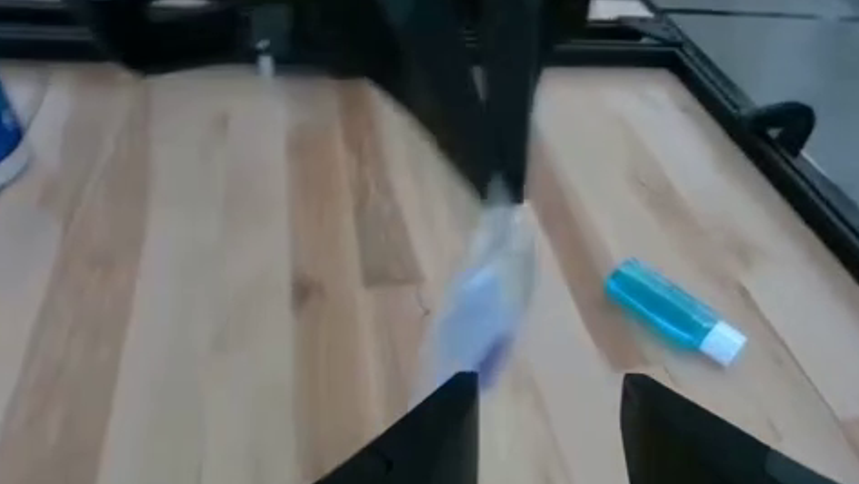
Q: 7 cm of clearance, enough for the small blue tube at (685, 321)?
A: yes
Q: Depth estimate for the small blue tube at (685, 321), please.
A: ~36.3 cm
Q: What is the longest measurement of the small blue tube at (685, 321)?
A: ~9.0 cm
